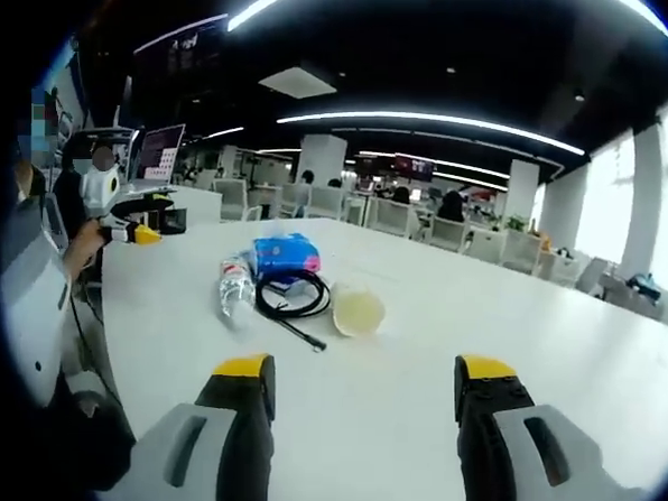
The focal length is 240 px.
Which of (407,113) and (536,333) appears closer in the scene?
(536,333)

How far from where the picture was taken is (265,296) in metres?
0.410

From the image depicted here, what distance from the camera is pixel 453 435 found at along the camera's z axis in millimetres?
162

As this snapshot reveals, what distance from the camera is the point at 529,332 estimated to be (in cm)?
36.0

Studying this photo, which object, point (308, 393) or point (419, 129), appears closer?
point (308, 393)

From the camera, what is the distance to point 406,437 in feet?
0.544

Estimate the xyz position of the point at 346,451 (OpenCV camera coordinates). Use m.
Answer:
(0.006, 0.173, 0.151)

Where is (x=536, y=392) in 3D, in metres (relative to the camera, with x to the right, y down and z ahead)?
(0.278, 0.203, 0.195)

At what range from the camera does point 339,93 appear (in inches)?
137.46

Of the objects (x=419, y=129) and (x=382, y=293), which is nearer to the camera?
(x=382, y=293)

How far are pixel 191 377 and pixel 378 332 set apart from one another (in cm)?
27.4

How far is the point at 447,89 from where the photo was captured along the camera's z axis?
8.222 ft

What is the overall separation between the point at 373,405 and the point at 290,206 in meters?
3.741

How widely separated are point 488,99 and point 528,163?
2.320 meters

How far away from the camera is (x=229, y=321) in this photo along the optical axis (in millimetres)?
317

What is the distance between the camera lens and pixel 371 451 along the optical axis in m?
0.152

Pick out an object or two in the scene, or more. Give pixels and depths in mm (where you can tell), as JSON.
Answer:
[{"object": "monitor", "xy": [159, 150]}, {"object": "pale cup", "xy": [358, 312], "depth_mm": 326}, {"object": "clear plastic bottle", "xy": [233, 285]}, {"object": "blue packet", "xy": [285, 254], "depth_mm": 469}, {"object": "coiled black cable", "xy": [294, 297]}, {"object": "white table", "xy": [563, 350]}]

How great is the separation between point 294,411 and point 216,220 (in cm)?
232.7
